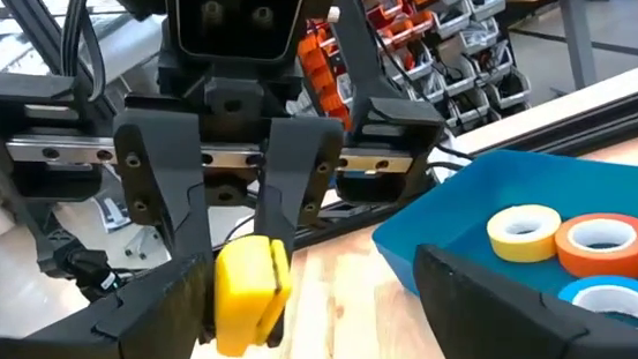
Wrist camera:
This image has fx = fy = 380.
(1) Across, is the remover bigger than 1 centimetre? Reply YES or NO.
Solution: YES
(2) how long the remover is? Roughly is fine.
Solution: approximately 3 centimetres
